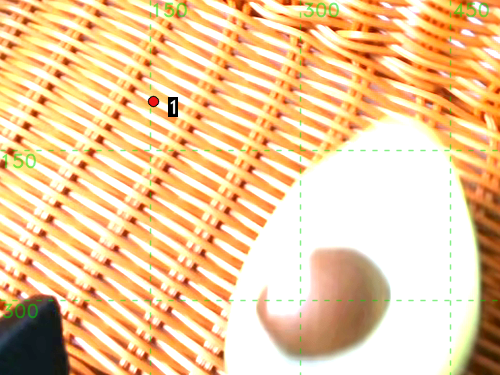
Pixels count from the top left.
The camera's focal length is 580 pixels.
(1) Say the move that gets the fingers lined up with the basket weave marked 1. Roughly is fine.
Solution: 43 millimeters to the left, 18 millimeters up
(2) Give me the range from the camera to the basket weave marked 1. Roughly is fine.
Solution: 199 millimeters
